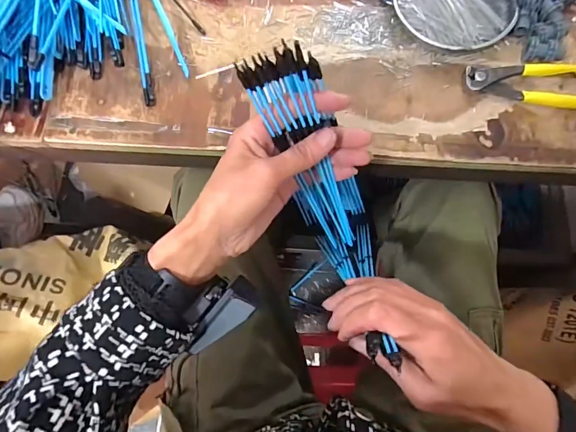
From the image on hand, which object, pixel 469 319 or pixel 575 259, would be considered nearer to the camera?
pixel 469 319

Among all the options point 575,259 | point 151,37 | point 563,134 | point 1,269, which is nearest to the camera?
point 563,134

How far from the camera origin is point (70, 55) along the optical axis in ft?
1.339

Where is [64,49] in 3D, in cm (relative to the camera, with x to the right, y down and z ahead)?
(-22.9, -17.1, 40.3)

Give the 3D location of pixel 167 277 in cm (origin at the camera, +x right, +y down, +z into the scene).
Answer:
(-8.4, 4.3, 27.5)

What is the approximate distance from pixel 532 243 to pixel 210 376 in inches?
39.03

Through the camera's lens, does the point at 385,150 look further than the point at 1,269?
No

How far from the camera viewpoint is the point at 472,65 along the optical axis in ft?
1.292

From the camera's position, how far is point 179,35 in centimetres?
42.6

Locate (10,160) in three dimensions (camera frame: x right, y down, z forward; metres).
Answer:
(-0.916, -0.185, 1.316)

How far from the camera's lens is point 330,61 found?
1.349 ft

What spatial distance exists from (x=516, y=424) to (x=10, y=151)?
1.525 meters

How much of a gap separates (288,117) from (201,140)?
0.140 m

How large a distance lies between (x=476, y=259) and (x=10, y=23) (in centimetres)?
52.5

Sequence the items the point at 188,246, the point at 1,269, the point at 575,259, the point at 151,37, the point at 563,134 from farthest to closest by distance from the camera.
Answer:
1. the point at 575,259
2. the point at 1,269
3. the point at 151,37
4. the point at 563,134
5. the point at 188,246

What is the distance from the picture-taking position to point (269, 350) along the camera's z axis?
1.570 feet

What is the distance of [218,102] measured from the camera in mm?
401

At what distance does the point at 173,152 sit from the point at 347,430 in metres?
0.301

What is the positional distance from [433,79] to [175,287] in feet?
1.082

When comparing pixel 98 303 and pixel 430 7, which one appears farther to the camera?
pixel 430 7

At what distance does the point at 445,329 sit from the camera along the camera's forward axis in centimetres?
26.7

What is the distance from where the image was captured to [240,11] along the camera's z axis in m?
0.432

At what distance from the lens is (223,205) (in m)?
0.267
